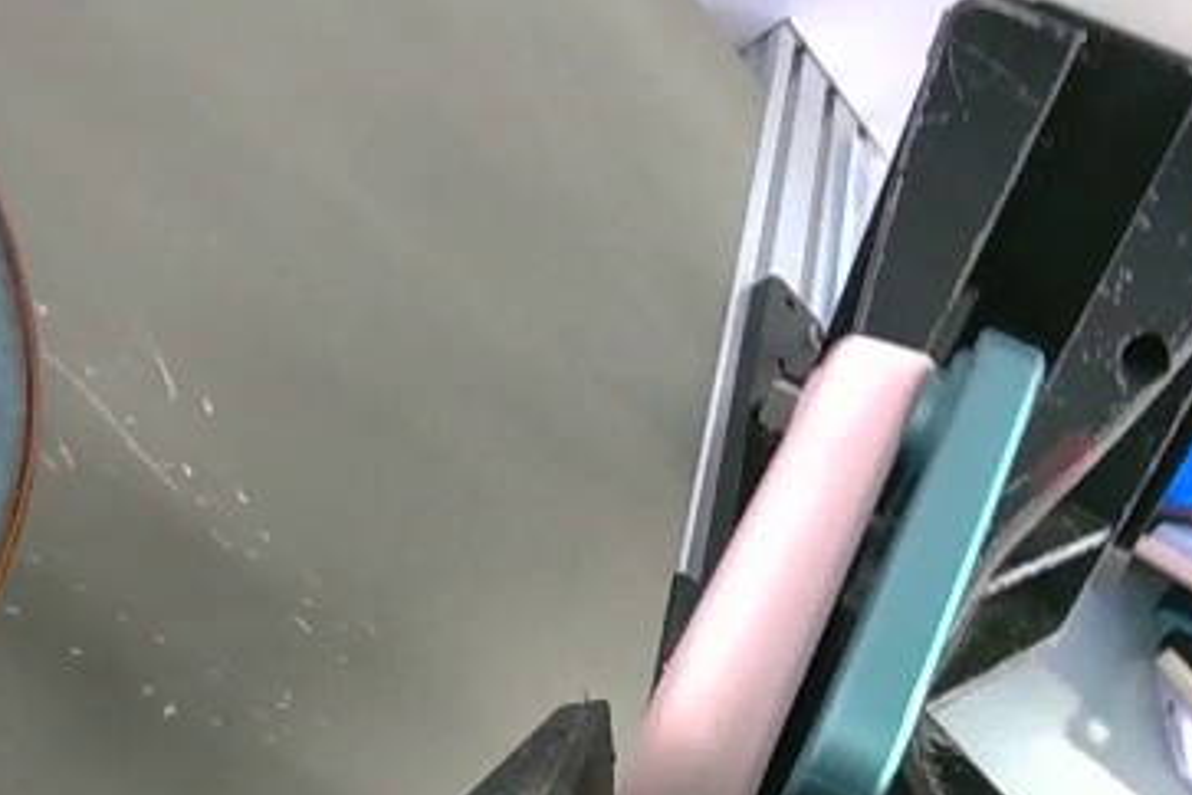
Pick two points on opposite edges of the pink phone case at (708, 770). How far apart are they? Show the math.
Actual size: about 1.2 cm
Edge pixels: (639, 746), (757, 787)
Size in pixels = sqrt((757 - 639)^2 + (787 - 746)^2) = 125 px
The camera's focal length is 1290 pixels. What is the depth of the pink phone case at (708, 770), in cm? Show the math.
Depth = focal length * actual size / size in pixels = 1290 * 1.2 / 125 = 12.4 cm
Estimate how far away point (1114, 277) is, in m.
0.201
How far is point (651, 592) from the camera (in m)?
0.416
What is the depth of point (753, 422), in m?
0.489
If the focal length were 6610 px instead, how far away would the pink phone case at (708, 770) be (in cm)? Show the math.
Depth = focal length * actual size / size in pixels = 6610 * 1.2 / 125 = 63.5 cm
